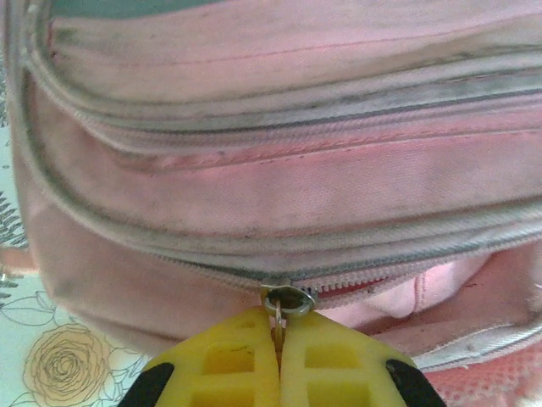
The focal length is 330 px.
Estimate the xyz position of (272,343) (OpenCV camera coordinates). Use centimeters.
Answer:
(0.0, 3.0, 7.1)

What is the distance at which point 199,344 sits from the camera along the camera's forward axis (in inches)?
2.82

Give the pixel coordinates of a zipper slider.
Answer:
[288,300]

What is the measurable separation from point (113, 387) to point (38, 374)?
0.121 feet

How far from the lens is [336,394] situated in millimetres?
60

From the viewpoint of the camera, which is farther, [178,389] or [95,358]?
[95,358]

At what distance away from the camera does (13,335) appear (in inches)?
6.44

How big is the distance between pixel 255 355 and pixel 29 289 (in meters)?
0.16

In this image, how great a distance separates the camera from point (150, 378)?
6.0cm

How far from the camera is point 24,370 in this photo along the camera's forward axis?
0.526 ft

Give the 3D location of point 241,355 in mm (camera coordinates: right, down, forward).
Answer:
(-7, 33, 72)

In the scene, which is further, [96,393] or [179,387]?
[96,393]

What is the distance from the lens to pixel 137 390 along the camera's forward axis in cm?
5.7

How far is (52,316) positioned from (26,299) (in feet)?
0.05

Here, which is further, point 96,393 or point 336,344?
point 96,393

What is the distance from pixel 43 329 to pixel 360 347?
0.557ft

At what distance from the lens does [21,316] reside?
0.545ft

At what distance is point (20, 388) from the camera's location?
15.8cm
